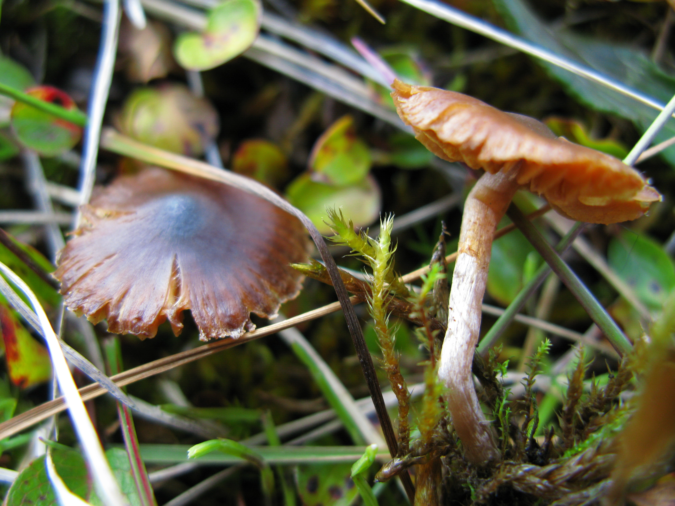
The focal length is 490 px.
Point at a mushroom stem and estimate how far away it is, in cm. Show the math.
Location: (469, 310)
Opposite edges: (465, 456), (483, 175)
Size in the image = √((483 - 465)² + (456 - 175)²) = 282 px
True size ≈ 3.2 cm
Distance from the camera = focal length · true size / size in the image = 490 · 3.2 / 282 = 5.6 cm
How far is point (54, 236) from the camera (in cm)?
8.0
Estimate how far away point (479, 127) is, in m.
0.049
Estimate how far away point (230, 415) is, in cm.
7.1
